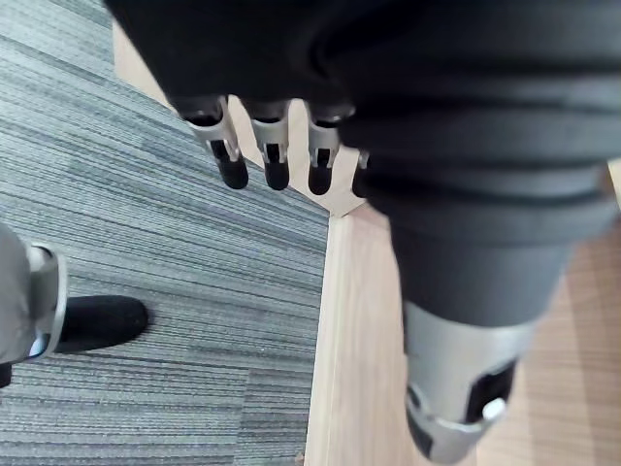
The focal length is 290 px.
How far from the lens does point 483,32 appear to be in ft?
0.12

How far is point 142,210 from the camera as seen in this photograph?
45.4 centimetres

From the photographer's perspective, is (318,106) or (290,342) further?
(290,342)

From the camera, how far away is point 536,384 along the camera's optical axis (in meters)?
0.52

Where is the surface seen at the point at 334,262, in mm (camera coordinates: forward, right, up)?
(574, 32, -45)

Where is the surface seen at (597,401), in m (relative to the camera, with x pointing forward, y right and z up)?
(0.447, 0.435, -0.252)

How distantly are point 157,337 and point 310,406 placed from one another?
0.903 ft

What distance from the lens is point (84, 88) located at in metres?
0.46

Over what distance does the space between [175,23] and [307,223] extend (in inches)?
21.68

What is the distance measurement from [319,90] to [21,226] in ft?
1.62

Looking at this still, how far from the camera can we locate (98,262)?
0.41m

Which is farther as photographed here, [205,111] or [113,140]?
[113,140]

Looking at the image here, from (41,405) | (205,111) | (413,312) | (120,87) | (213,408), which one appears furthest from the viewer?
(120,87)

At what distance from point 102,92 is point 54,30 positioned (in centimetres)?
12.0

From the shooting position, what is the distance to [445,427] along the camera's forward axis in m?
0.07

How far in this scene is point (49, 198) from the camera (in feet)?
1.31

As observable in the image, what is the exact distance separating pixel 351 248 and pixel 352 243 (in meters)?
0.01

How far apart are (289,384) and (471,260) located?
0.52 m

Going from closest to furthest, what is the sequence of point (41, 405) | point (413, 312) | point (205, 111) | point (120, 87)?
point (413, 312)
point (205, 111)
point (41, 405)
point (120, 87)

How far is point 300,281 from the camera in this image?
0.56 metres

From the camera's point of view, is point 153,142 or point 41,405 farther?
point 153,142

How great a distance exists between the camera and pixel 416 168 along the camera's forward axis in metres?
0.05

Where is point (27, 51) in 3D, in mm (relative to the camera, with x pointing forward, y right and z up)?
(430, -434, 280)
